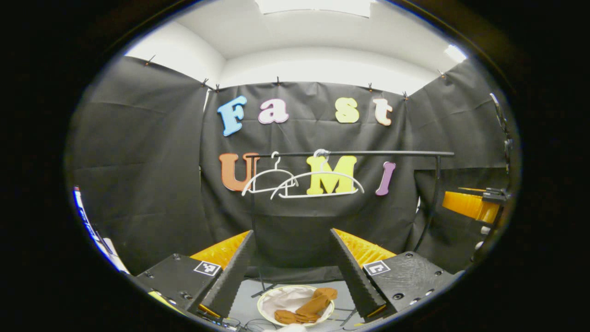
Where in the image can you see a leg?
(434, 200)

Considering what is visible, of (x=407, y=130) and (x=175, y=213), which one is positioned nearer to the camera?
(x=175, y=213)

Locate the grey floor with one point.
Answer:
(341, 288)

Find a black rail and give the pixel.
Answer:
(359, 153)

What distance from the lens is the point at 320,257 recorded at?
3.061 ft

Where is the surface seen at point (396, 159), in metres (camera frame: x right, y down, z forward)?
(0.721, -0.085, 0.870)

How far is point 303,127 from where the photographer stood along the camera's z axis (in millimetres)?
937

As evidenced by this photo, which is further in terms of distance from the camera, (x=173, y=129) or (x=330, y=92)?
(x=330, y=92)

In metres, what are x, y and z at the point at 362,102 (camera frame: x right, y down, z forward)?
(0.501, -0.568, 0.895)

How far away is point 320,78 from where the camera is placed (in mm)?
961

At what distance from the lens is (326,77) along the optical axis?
95.2 cm

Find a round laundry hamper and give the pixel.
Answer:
(295, 306)

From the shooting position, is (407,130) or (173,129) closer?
(173,129)

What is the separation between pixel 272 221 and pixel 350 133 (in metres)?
0.85

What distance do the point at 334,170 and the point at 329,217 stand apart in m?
0.36

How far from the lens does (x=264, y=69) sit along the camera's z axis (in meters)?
1.12

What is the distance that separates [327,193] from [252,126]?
0.72 meters

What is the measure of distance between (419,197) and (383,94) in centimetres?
93.0

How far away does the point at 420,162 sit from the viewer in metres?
0.76

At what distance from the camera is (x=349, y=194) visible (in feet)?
3.02

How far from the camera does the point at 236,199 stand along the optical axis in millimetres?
975
